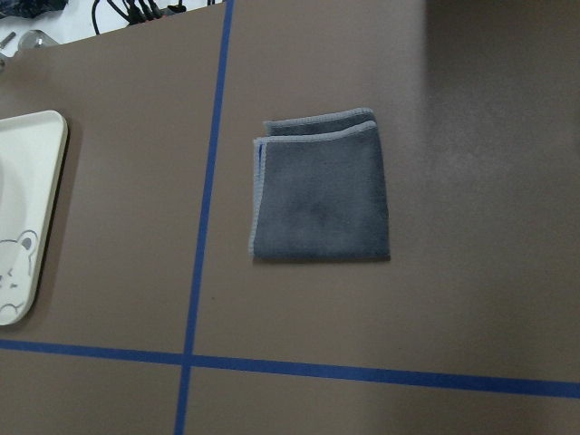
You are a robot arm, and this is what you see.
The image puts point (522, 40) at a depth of 13.9 inches.
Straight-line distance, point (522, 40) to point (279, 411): 14.6 inches.
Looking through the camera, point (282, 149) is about 15.6 inches away.
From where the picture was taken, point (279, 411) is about 13.6 inches away.
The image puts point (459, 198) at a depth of 13.3 inches.
